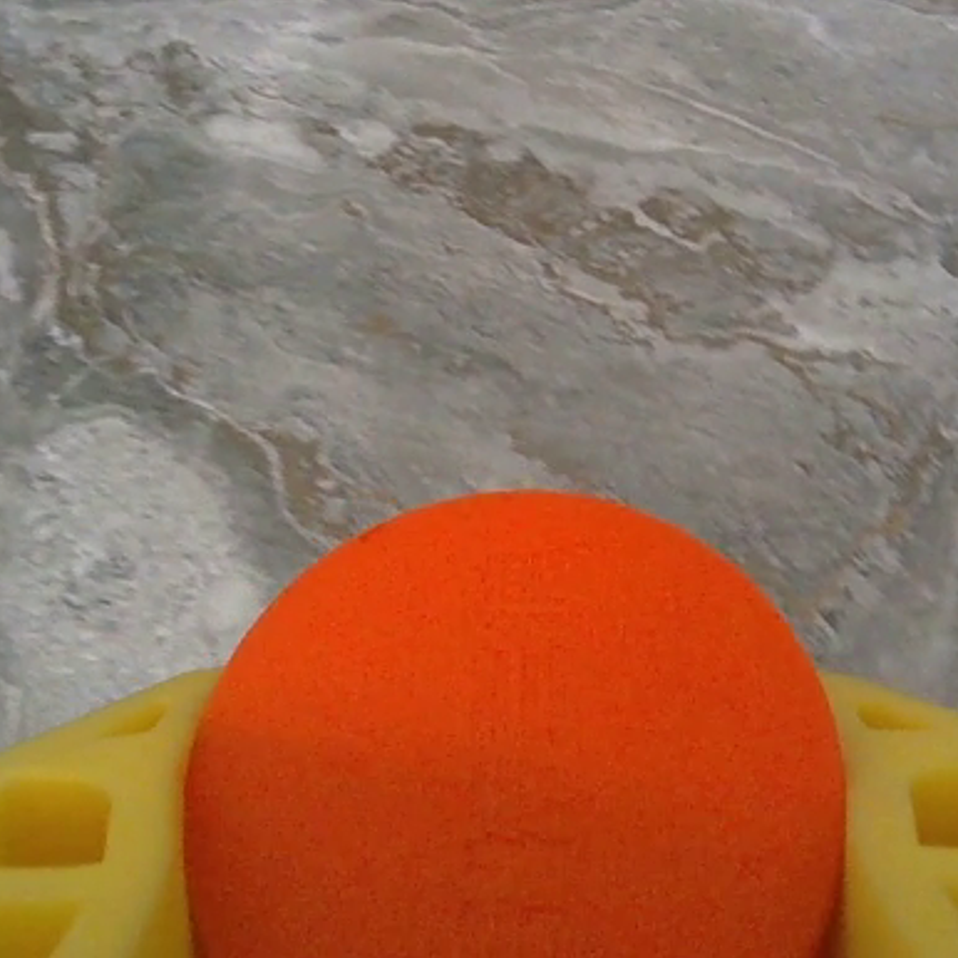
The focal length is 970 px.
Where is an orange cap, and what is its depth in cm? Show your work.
Position in the image: (522, 730)
Edge pixels: (202, 725), (832, 725)
Apparent size = 832 - 202 = 630 px
True size ~ 4.8 cm
Depth = focal length * true size / apparent size = 970 * 4.8 / 630 = 7.4 cm
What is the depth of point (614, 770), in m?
0.071
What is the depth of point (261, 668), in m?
0.078
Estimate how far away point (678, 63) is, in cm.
28.1
